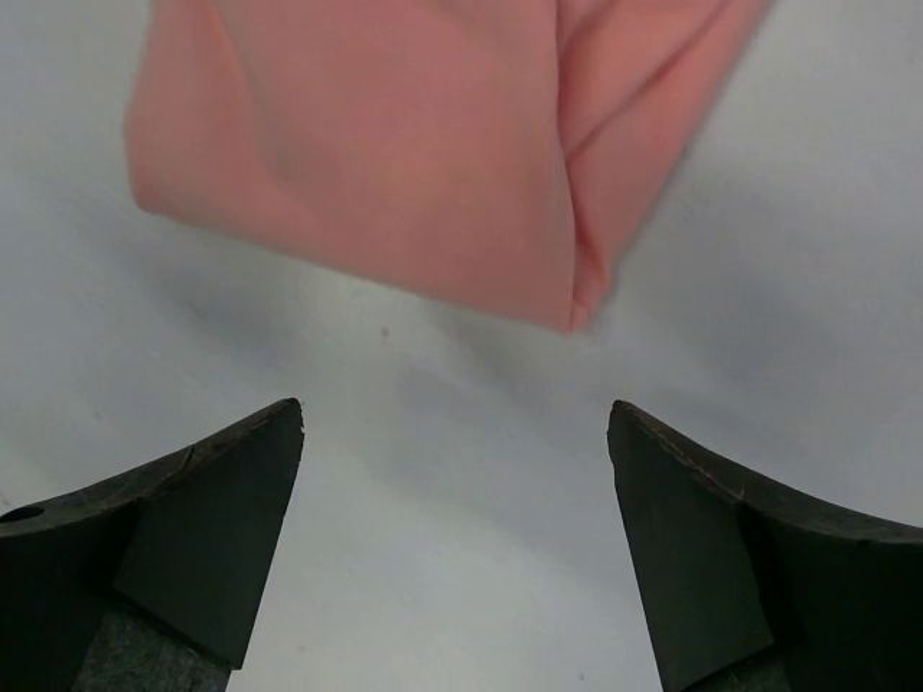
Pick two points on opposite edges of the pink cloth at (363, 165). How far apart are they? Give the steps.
Real size ≈ 17.3 cm
Edges: (130, 165), (672, 165)
Apparent size = 672 - 130 = 542 px
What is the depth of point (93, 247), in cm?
21.6
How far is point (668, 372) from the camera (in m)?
0.200
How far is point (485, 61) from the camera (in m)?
0.139
